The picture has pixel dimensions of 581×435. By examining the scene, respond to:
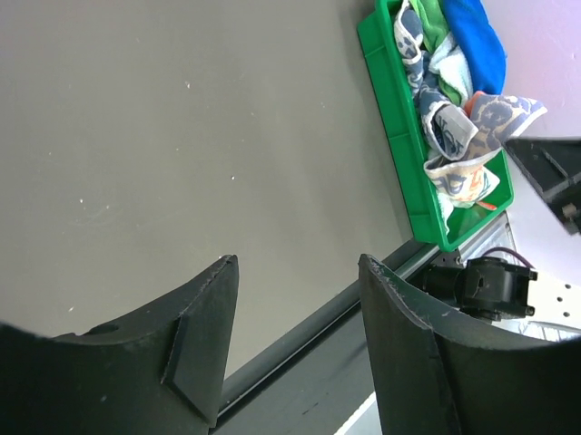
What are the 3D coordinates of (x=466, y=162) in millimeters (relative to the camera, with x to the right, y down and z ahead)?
(204, -66, 421)

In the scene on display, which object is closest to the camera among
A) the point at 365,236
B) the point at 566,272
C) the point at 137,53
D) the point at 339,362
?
the point at 137,53

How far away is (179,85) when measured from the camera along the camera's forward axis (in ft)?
1.180

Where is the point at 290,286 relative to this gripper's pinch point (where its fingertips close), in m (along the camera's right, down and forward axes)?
(-0.006, 0.065, 0.283)

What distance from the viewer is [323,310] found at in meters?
0.466

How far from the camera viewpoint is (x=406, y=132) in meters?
0.508

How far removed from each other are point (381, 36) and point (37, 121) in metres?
0.419

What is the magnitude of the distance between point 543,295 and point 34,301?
0.553m

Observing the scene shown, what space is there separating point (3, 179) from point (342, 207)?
36.2cm

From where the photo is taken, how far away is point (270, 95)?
424 millimetres

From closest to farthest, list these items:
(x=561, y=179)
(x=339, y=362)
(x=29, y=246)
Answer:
(x=29, y=246), (x=561, y=179), (x=339, y=362)

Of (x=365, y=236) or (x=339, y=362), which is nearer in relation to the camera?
(x=339, y=362)

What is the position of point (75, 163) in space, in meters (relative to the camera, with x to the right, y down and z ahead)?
(-0.190, -0.047, 0.305)

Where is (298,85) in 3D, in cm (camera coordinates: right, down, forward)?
(0.4, -16.8, 44.8)

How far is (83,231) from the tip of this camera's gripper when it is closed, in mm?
243

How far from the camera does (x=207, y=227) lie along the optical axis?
0.372m

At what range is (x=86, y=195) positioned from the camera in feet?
1.012

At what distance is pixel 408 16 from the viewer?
1.543 feet

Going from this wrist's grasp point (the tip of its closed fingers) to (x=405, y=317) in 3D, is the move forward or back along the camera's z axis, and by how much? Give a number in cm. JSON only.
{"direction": "back", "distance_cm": 6.4}

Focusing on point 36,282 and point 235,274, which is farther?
point 36,282

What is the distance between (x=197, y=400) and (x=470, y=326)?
70 millimetres

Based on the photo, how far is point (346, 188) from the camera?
1.607 ft

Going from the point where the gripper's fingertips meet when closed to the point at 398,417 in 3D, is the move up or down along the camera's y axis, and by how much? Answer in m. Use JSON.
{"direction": "down", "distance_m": 0.032}

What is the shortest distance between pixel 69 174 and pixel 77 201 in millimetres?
24

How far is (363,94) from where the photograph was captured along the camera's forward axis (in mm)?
517

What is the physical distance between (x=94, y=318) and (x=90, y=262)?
50mm

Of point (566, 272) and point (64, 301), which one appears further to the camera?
point (566, 272)
